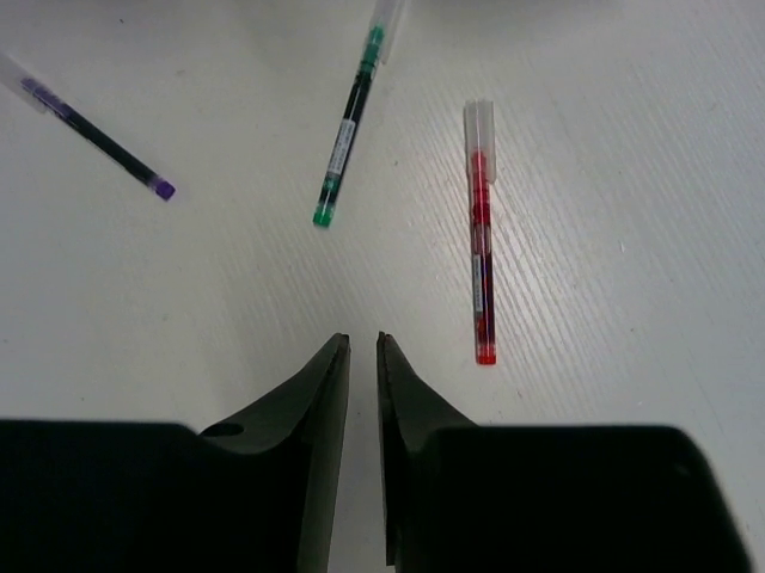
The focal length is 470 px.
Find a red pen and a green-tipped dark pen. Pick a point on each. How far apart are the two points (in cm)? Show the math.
Red pen: at (481, 239), depth ≈ 24.6 cm
Green-tipped dark pen: at (347, 131), depth ≈ 25.6 cm
Offset in the image plane ≈ 9.3 cm
Depth offset = 25.6 - 24.6 = 1.0 cm
Distance = √(offset in the image plane² + depth offset²) = √(9.3² + 1.0²) = 9.4 cm
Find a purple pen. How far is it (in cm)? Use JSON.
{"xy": [102, 137], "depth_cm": 27.5}
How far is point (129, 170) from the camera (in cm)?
27.1
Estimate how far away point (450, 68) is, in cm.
25.8
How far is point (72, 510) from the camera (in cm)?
3.1
